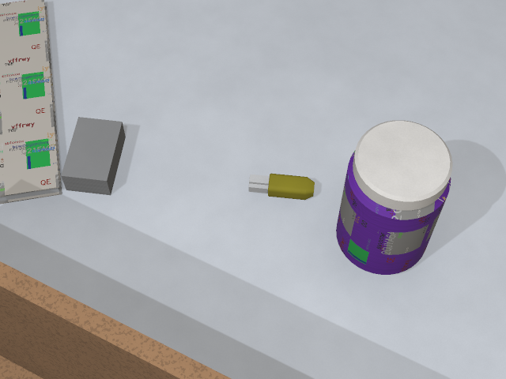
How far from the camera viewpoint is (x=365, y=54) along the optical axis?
0.70m

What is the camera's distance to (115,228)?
24.21 inches

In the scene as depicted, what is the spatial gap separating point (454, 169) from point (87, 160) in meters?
0.28

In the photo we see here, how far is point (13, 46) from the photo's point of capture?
0.69m

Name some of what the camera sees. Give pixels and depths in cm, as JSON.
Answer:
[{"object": "block", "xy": [93, 155], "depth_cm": 62.3}]

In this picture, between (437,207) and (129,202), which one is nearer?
(437,207)

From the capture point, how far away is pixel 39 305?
1.312 ft

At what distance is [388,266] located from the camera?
578mm

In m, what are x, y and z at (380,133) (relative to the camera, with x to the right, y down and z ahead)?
(0.082, -0.036, 0.530)

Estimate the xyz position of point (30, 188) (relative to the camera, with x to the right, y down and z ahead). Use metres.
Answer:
(-0.168, -0.001, 0.620)

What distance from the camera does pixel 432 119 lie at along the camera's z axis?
2.192 ft

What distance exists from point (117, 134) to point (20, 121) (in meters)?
0.08

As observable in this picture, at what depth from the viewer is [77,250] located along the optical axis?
605 mm

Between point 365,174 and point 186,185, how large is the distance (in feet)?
0.56

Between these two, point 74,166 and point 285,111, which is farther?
point 285,111

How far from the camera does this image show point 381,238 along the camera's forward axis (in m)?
0.55

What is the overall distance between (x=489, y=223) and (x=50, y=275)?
327 millimetres

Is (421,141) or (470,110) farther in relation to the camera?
(470,110)
